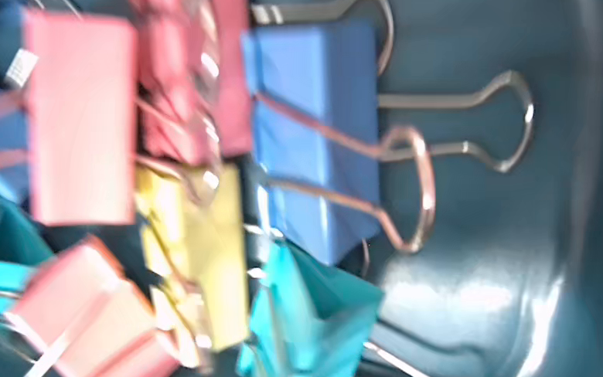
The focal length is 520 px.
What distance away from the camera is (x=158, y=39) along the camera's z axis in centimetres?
13.8

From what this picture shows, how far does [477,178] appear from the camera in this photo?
14.0cm

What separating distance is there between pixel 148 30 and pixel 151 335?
3.51 inches

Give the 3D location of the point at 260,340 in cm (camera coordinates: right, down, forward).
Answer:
(-1.2, 4.0, 14.1)

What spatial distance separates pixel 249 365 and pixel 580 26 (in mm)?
125

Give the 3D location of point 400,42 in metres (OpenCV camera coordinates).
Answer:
(0.025, -0.034, 0.139)

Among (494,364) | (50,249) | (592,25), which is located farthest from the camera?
(50,249)

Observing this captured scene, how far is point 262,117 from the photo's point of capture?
0.140 metres

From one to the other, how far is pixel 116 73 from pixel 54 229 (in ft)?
0.226

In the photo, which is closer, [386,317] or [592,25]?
[592,25]

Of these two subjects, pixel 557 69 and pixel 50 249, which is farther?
pixel 50 249

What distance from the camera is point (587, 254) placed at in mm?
136

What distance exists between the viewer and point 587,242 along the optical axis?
0.444 ft

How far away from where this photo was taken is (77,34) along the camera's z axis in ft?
0.447

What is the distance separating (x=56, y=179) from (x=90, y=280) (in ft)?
0.116

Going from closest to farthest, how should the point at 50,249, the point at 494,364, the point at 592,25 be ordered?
the point at 592,25, the point at 494,364, the point at 50,249

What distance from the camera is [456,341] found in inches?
5.97

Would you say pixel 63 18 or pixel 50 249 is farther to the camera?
pixel 50 249

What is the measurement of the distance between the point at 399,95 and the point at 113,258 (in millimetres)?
100

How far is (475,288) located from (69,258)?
0.123 metres

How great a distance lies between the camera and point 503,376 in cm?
15.0

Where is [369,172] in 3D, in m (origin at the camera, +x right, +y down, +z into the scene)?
(0.017, -0.003, 0.142)

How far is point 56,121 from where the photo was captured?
0.455ft
